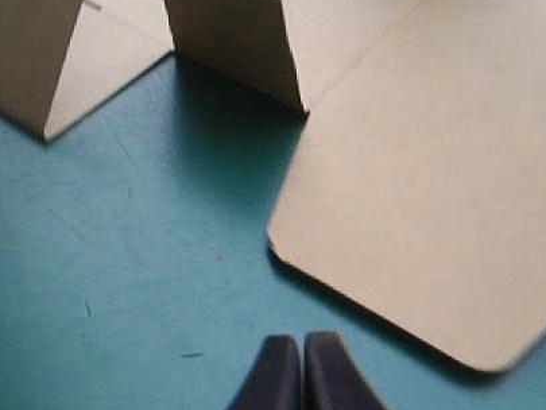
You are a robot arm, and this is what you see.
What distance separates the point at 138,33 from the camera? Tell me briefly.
It's roughly 433 millimetres from the lens.
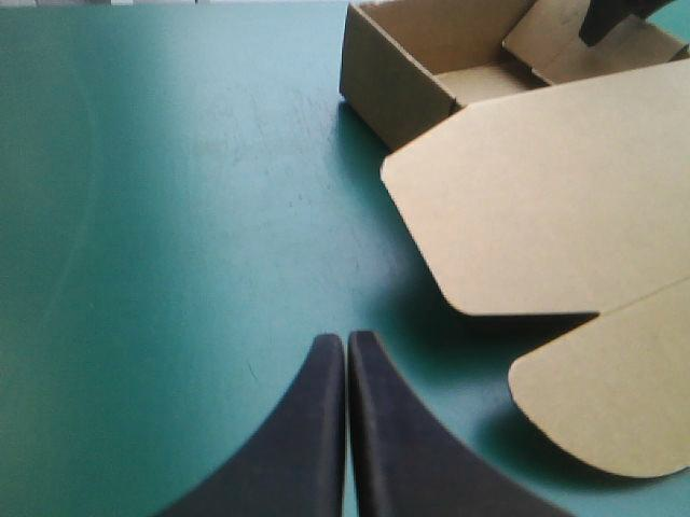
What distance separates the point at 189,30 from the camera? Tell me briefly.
It's roughly 686 millimetres from the lens.
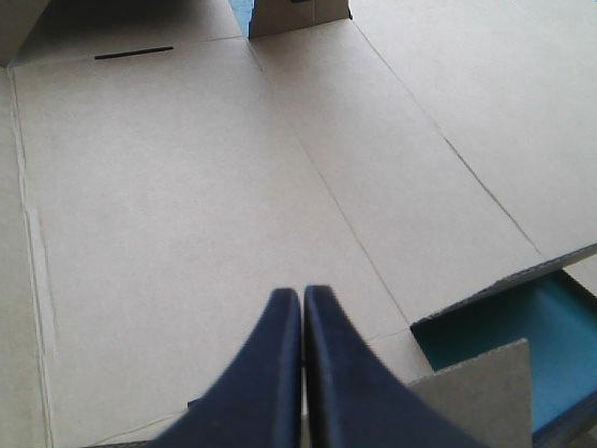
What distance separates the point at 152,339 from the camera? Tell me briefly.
It's roughly 274 millimetres from the lens.
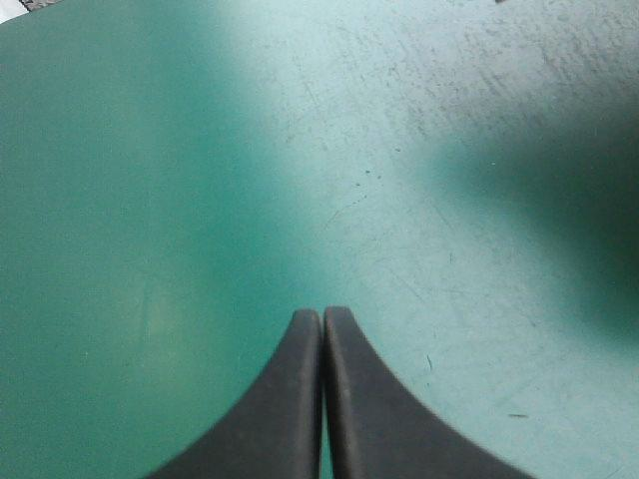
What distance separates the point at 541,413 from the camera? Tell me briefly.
It's roughly 258 millimetres from the lens.
